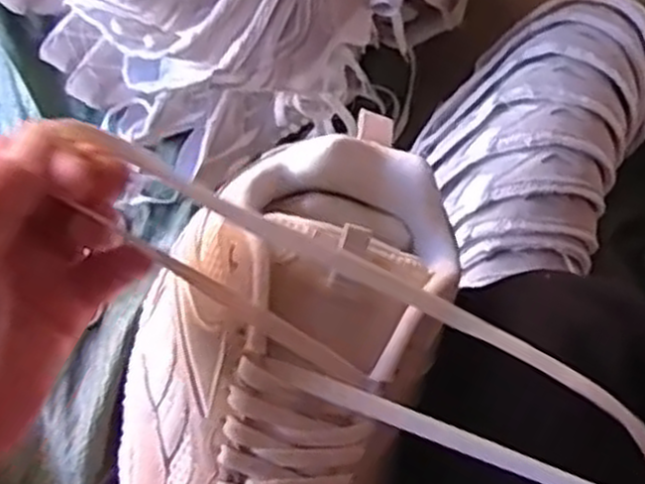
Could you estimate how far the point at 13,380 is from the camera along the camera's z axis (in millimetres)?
277

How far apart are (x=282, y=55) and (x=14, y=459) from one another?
451 mm

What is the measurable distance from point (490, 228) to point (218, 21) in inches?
10.17

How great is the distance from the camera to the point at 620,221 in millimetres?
730

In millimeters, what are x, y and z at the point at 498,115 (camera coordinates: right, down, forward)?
(144, -103, 643)

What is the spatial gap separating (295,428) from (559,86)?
1.420 ft

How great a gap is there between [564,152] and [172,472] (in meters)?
0.418

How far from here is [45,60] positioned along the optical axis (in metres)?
0.870

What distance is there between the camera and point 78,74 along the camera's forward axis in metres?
0.823

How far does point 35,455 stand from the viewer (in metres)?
0.776

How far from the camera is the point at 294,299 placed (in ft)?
1.031

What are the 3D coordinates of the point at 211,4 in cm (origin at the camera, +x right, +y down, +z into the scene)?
(-7.9, -17.4, 62.4)

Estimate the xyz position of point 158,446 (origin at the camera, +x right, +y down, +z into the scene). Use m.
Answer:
(-0.069, 0.087, 0.344)

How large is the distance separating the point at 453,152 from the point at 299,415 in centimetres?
39.6

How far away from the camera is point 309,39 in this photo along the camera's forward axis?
62.6 cm

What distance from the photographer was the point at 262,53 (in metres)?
0.621

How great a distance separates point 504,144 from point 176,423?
386mm

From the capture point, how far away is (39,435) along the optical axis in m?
0.789
